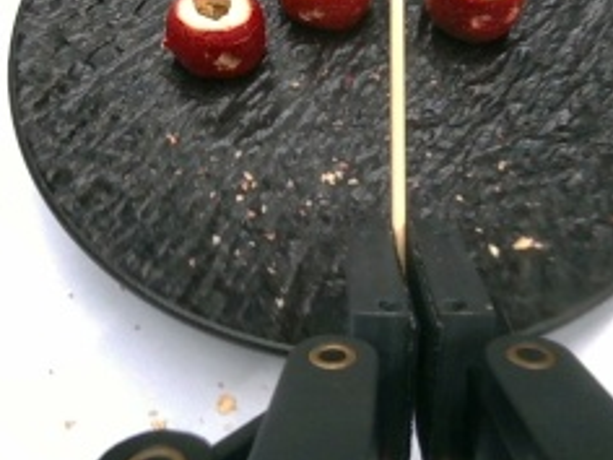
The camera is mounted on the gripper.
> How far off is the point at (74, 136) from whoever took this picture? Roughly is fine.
about 16 centimetres
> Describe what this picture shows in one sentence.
A dark robot gripper holds a thin wooden stick over a round black textured plate with three red, round items near the top and pale crumbs scattered around.
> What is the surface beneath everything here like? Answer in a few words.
A plain white surface
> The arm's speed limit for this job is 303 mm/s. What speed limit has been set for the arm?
The arm's speed limit is 303 mm/s.
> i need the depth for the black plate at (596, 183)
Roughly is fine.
about 15 centimetres
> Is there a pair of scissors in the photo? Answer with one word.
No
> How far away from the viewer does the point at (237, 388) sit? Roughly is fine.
about 15 centimetres
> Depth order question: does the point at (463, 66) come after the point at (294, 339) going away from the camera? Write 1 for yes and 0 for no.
1
